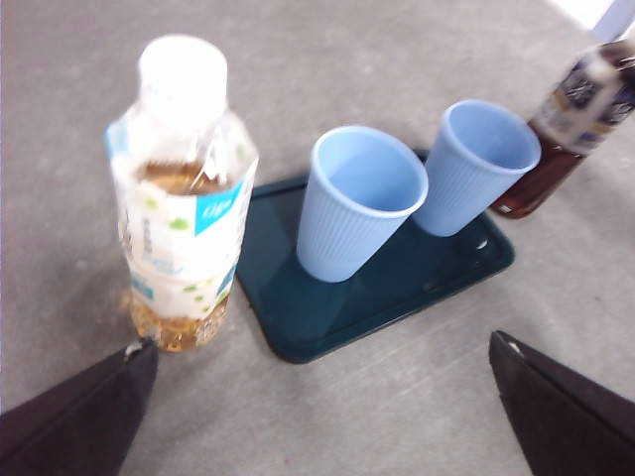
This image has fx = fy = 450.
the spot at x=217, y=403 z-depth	30.4 centimetres
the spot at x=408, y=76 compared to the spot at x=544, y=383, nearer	The spot at x=544, y=383
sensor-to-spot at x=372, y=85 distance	57.2 centimetres
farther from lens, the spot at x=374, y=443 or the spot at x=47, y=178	The spot at x=47, y=178
